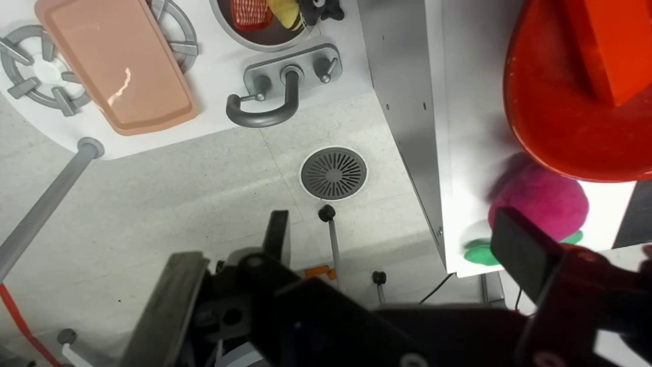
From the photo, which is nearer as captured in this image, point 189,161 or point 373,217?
point 189,161

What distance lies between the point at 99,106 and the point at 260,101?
0.26m

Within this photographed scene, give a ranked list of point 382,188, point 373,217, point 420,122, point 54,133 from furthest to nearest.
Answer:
1. point 373,217
2. point 382,188
3. point 54,133
4. point 420,122

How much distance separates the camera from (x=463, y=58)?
21.1cm

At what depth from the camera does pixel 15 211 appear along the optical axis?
4.516 feet

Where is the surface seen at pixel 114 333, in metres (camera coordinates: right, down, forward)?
(-1.023, 0.731, 1.821)

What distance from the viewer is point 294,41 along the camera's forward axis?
1.866 ft

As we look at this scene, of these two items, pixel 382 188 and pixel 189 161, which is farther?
pixel 382 188

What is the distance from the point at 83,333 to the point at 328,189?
145.8cm

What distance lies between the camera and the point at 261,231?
1.45 meters

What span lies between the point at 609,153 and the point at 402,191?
3.765 ft

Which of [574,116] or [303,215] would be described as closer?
[574,116]

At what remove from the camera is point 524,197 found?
0.24m

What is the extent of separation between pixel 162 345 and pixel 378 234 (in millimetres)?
1432

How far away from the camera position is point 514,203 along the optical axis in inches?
9.53

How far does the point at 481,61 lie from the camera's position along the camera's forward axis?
0.21 metres

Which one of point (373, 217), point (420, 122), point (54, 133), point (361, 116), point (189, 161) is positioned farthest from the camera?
point (373, 217)

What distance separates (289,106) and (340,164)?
75.7cm

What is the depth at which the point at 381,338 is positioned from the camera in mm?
75

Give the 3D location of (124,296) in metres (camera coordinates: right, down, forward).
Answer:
(-0.886, 0.499, 1.652)

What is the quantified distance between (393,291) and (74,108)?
57.61 inches

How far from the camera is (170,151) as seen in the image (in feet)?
3.96

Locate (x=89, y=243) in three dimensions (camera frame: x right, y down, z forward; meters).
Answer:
(-0.912, 0.232, 1.447)
